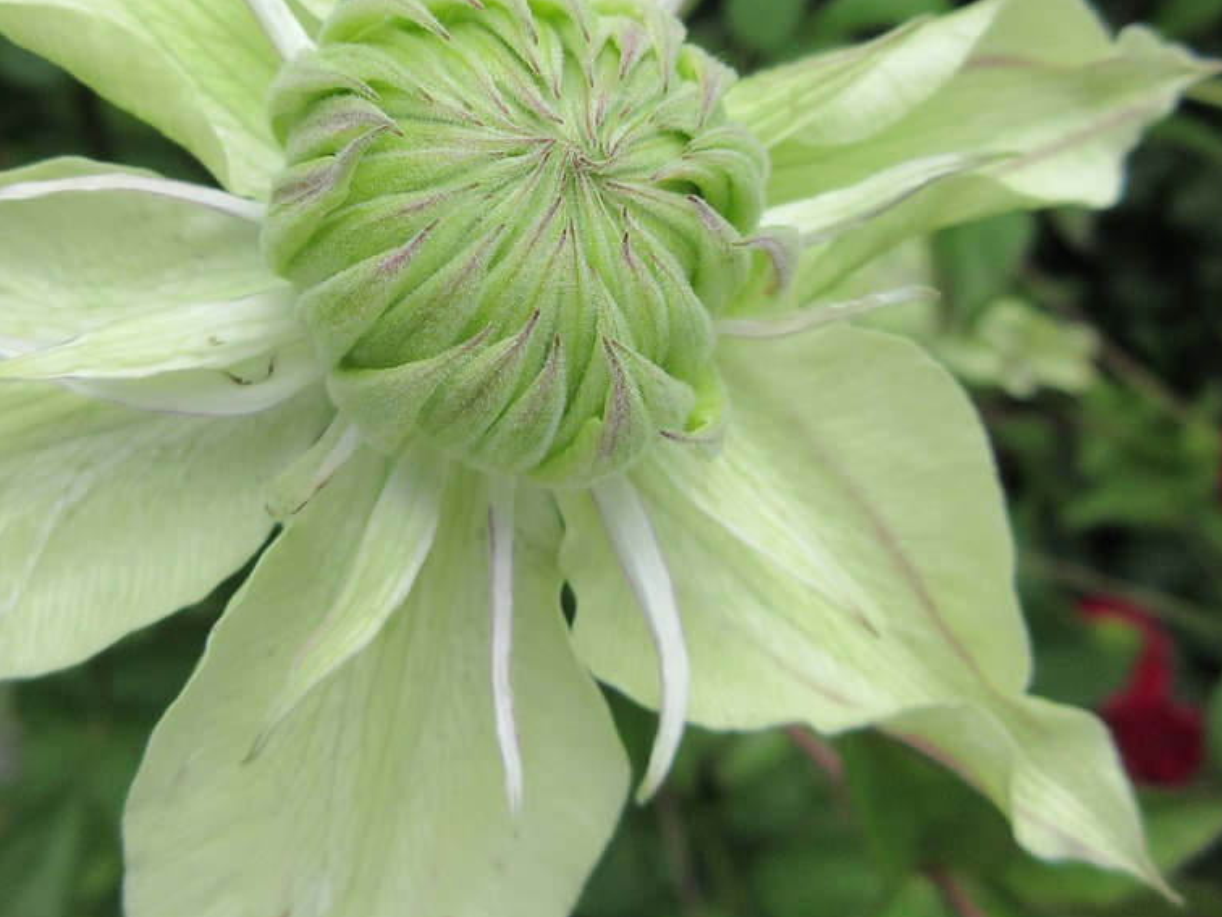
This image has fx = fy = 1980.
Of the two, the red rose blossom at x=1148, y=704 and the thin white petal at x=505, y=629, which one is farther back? the red rose blossom
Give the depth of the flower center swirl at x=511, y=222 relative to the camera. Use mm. approx. 114 millimeters
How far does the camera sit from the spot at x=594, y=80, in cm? approx. 12 centimeters
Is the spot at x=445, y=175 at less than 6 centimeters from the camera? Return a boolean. false
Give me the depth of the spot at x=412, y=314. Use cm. approx. 12 centimeters
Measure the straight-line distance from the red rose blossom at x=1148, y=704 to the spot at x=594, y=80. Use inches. approx. 6 inches
